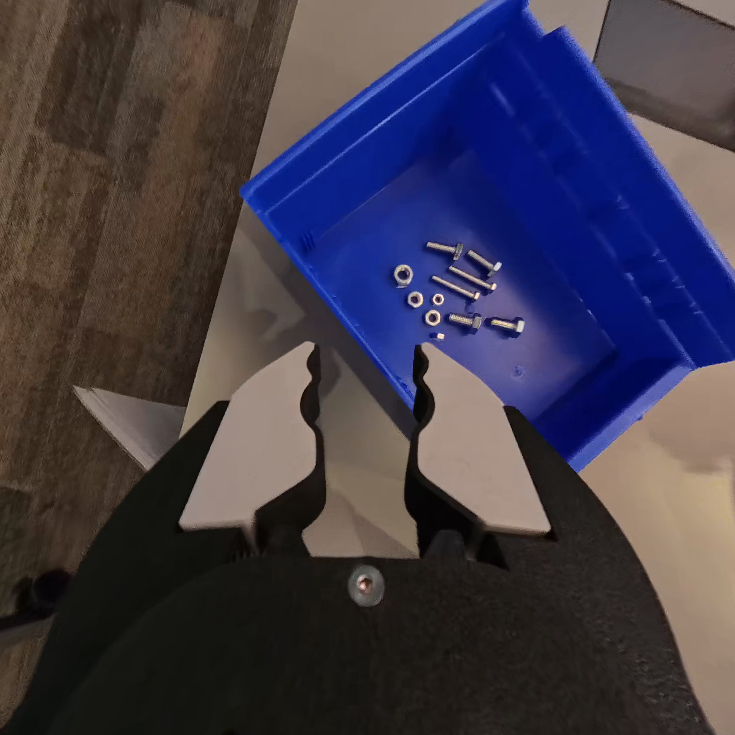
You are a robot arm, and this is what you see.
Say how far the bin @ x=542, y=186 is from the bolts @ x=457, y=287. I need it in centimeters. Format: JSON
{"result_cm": 10.2}
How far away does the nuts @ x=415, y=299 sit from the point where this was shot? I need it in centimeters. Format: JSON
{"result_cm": 27.8}
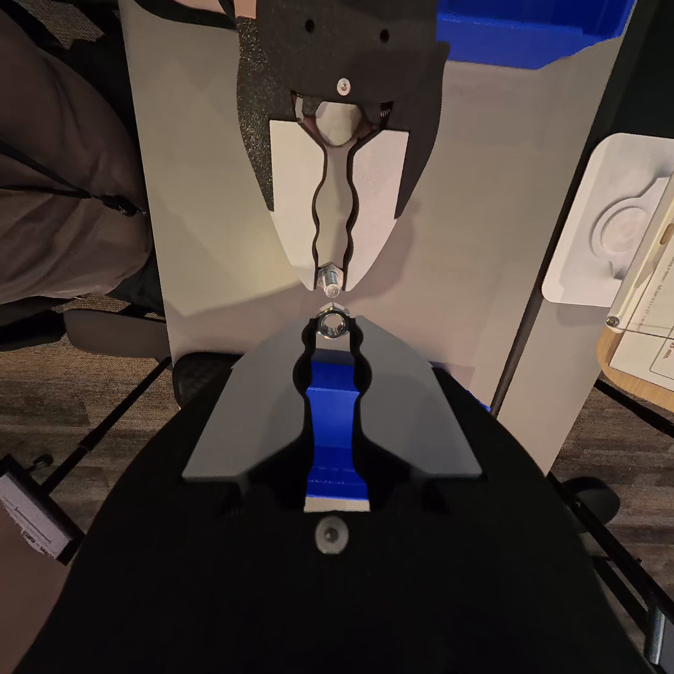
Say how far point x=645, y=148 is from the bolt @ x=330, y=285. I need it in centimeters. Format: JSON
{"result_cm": 50.9}
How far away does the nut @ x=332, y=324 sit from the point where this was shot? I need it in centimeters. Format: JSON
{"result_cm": 14.5}
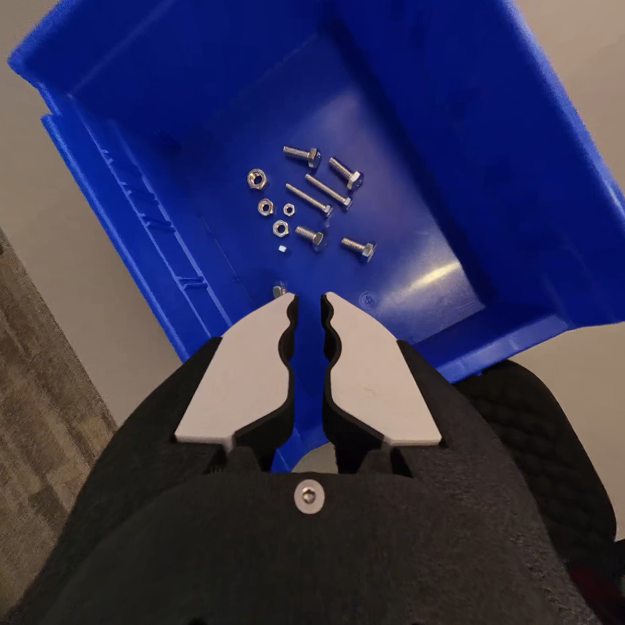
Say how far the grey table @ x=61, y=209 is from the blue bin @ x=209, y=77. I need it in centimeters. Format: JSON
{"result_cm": 20.0}
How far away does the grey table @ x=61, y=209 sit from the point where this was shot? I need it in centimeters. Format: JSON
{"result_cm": 26.2}
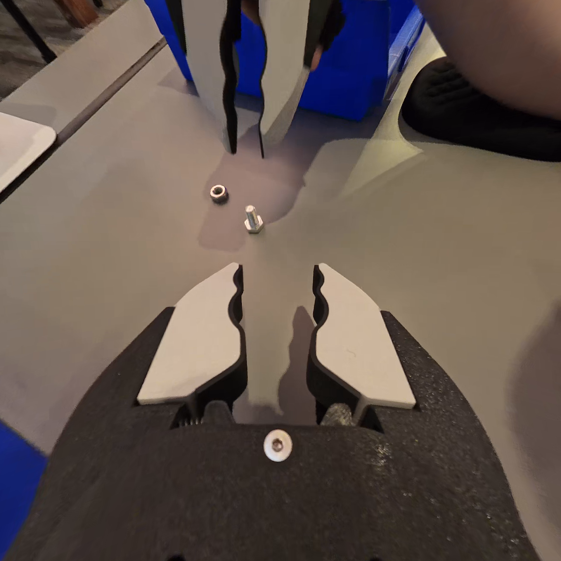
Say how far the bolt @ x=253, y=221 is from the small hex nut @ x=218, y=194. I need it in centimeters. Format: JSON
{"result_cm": 5.6}
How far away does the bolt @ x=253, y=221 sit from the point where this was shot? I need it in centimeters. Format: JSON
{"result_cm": 22.1}
